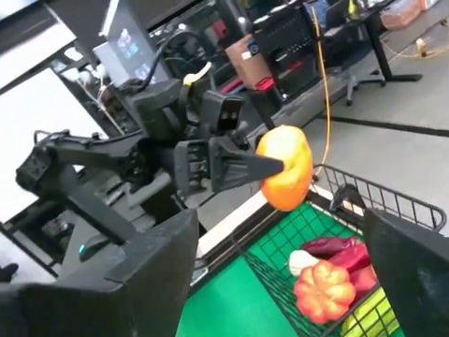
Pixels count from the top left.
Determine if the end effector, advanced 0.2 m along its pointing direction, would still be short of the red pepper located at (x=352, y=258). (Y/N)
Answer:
Y
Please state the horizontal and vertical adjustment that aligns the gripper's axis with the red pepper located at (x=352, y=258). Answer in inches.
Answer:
Right 5.3 in, down 9.3 in
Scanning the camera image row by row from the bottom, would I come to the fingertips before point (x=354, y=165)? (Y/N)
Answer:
Y
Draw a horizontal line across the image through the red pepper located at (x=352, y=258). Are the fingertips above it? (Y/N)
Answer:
Y
